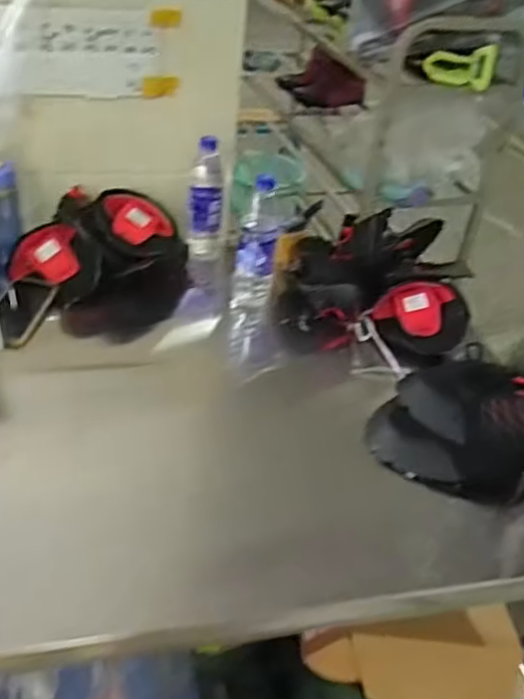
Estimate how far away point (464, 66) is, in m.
1.38
